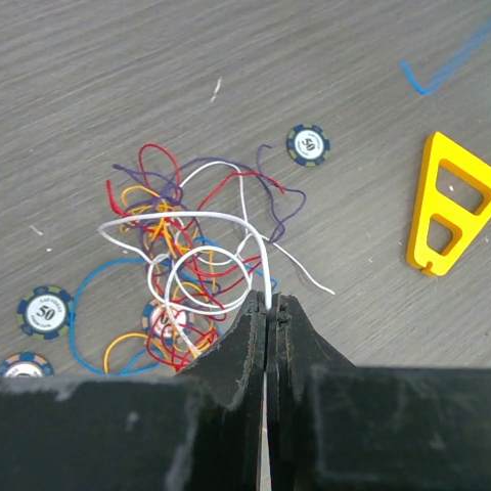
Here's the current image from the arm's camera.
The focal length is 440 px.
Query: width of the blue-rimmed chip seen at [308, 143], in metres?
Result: About 0.040 m across.
